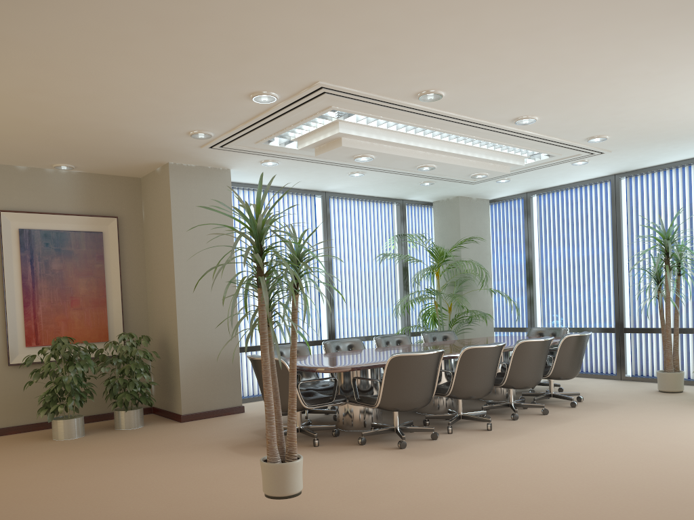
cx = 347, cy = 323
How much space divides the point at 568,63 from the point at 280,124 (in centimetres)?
260

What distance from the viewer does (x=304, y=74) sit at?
14.7 feet

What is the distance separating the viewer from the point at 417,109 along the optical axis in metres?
5.40

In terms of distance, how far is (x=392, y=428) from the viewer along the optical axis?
5.62m

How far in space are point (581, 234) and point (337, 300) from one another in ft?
12.9

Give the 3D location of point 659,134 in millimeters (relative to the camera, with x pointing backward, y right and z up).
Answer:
(-6655, 3483, 2108)

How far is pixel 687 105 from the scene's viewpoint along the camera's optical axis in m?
5.67

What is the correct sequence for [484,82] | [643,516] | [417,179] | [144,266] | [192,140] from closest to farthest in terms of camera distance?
1. [643,516]
2. [484,82]
3. [192,140]
4. [144,266]
5. [417,179]

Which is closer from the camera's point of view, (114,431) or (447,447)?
(447,447)

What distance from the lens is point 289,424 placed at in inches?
139

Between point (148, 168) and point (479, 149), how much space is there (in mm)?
3943

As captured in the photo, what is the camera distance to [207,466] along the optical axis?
196 inches

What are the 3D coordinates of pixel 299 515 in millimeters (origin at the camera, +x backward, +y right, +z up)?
(-3708, -292, -1193)

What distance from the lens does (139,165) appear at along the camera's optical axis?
7026mm

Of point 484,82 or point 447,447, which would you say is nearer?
point 484,82

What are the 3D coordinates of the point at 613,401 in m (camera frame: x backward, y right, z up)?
(-7.14, 3.18, -0.94)

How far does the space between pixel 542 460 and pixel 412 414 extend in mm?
2346

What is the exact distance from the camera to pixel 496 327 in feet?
35.0

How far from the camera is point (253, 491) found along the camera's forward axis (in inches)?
167

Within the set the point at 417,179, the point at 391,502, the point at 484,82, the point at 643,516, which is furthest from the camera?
the point at 417,179

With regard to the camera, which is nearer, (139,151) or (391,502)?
(391,502)

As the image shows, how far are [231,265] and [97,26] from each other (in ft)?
13.0

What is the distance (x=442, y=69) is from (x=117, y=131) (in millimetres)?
3137
